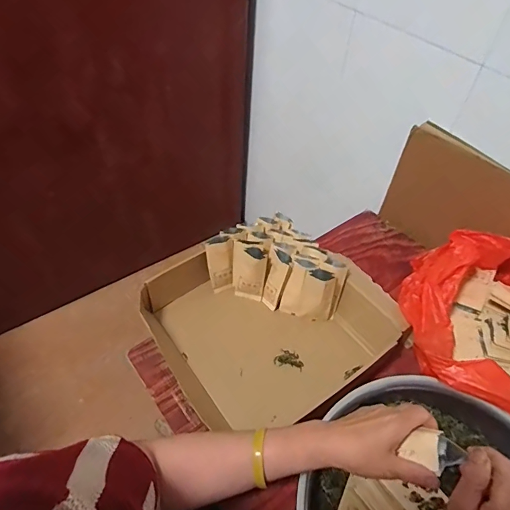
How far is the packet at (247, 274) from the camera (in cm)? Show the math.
Endpoints: (252, 242), (245, 297)
Physical span ≈ 10.2 cm
Span in pixels = √((252 - 245)² + (297 - 242)²) = 55 px
Focal length ≈ 390 px
Distance from the camera = focal length × physical span / span in pixels = 390 × 10.2 / 55 = 72.3 cm
